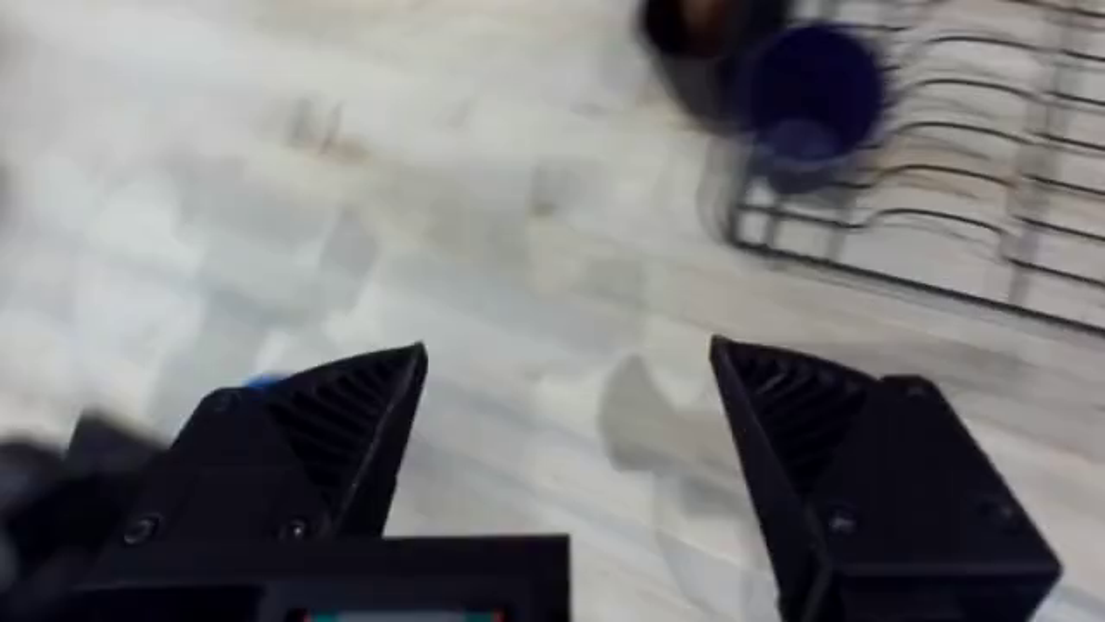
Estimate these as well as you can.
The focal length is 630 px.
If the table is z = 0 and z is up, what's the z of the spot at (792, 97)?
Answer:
0.048m
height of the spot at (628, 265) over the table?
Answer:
0.000m
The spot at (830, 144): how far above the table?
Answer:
0.019m
